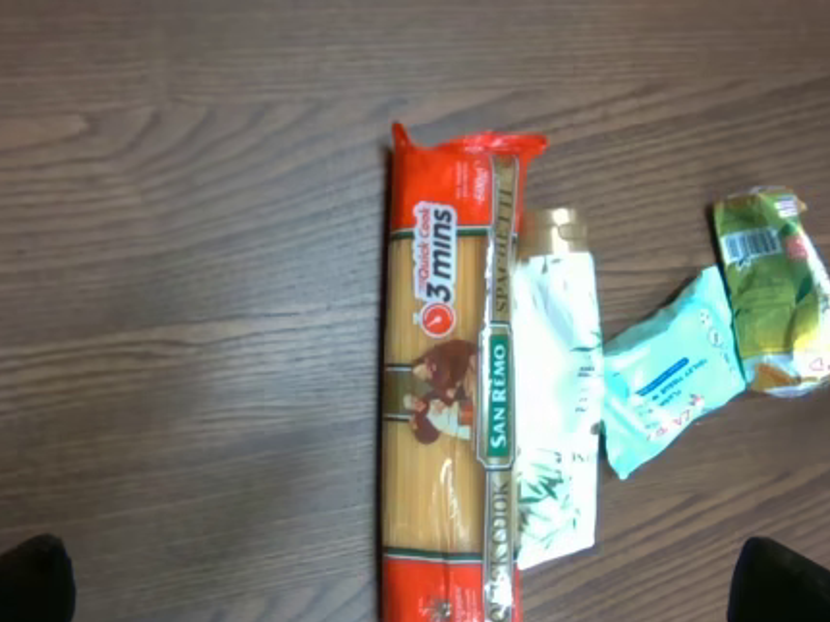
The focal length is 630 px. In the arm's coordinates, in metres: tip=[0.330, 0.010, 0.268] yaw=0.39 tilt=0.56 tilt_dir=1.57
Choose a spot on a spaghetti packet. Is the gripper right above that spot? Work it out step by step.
Spaghetti packet: at (450, 590)
Spot straight below the gripper: (276, 433)
Gap right in the picture ≈ 0.093 m
Gap up in the picture ≈ -0.084 m
Picture right, in the arm's axes = (cos(yaw), sin(yaw)) = (cos(0.39), sin(0.39)) = (0.925, 0.380)
Picture up, in the arm's axes = (-sin(yaw), cos(yaw)) = (-0.380, 0.925)
Move = gap right × picture right + gap up × picture up = 0.093 × (0.925, 0.380) + (-0.084) × (-0.380, 0.925) = (0.118, -0.042) m
New position = tip + move = (0.330, 0.010) + (0.118, -0.042) = (0.448, -0.032) m
Length of the move = √(0.118² + (-0.042)²) = 0.125 m
Lined up (within 0.02 m)? 0.125 ≥ 0.02, so no
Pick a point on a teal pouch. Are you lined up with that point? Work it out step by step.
Teal pouch: at (672, 360)
Spot straight below the gripper: (276, 433)
Gap right in the picture ≈ 0.245 m
Gap up in the picture ≈ 0.045 m
Picture right, in the arm's axes = (cos(yaw), sin(yaw)) = (cos(0.39), sin(0.39)) = (0.925, 0.380)
Picture up, in the arm's axes = (-sin(yaw), cos(yaw)) = (-0.380, 0.925)
Move = gap right × picture right + gap up × picture up = 0.245 × (0.925, 0.380) + 0.045 × (-0.380, 0.925) = (0.210, 0.135) m
New position = tip + move = (0.330, 0.010) + (0.210, 0.135) = (0.540, 0.145) m
Length of the move = √(0.210² + 0.135²) = 0.250 m
Lined up (within 0.02 m)? 0.250 ≥ 0.02, so no
